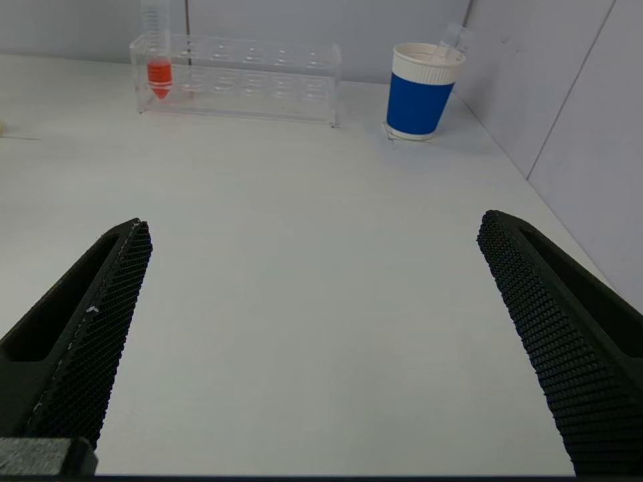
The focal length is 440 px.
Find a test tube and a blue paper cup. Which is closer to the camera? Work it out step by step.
Test tube: at (160, 37), depth ≈ 53.1 cm
Blue paper cup: at (422, 77), depth ≈ 45.6 cm
Depths: 45.6 < 53.1
Answer: blue paper cup
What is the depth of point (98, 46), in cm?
64.9
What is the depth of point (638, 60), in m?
0.321
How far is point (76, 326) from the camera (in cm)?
8.6
